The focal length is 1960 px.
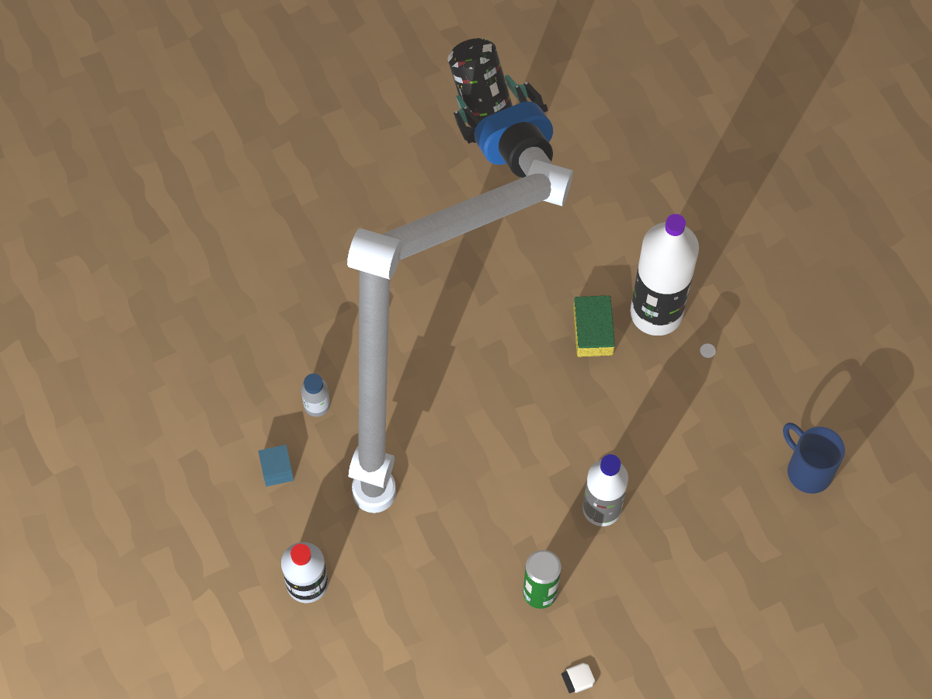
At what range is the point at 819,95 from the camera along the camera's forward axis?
343.1 cm

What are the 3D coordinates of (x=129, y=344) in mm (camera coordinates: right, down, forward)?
(-555, -8, 3223)

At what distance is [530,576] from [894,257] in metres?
0.882

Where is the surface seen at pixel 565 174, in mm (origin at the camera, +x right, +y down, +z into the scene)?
(139, -246, 2742)

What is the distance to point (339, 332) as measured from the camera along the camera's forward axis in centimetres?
323.4

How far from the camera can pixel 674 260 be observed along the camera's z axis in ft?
9.877

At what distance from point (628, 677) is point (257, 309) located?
2.832ft

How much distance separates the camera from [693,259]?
3029 millimetres

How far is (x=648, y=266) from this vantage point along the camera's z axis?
3.045 metres

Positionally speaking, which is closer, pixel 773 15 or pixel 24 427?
pixel 24 427

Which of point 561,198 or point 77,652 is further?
point 77,652

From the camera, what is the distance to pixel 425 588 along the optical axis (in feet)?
10.007

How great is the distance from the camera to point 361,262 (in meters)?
2.509

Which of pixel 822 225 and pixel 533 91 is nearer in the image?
pixel 533 91

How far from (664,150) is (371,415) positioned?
2.785 feet

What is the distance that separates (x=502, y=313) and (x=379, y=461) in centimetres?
41.5

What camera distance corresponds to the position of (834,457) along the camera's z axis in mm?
3103
